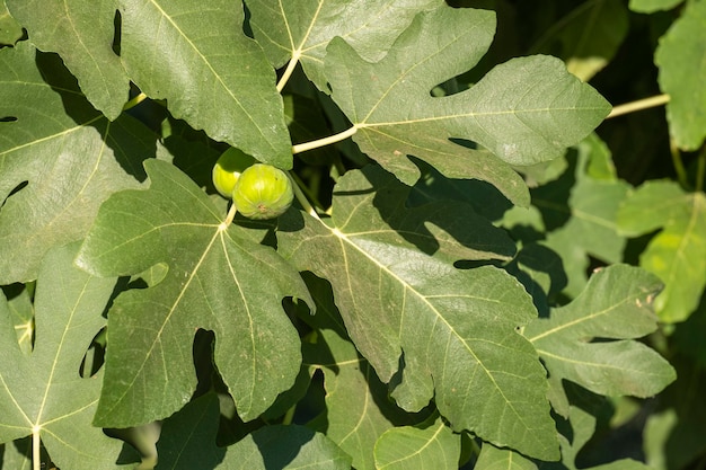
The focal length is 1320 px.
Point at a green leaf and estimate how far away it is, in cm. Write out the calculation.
Pixel: (429, 309)
Endpoints: (334, 196), (555, 455)
Span in the image = sqrt((555 - 334)^2 + (455 - 196)^2) = 340 px
True span ≈ 18.5 cm
Depth = focal length * true span / span in the image = 1320 * 18.5 / 340 = 71.8 cm
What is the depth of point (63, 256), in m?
0.691
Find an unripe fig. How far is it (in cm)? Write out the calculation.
Pixel: (263, 192)
Endpoints: (232, 197), (291, 187)
Span in the image = sqrt((291 - 232)^2 + (197 - 187)^2) = 60 px
True span ≈ 3.1 cm
Depth = focal length * true span / span in the image = 1320 * 3.1 / 60 = 68.2 cm
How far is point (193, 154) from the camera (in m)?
0.751
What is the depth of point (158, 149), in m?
0.745
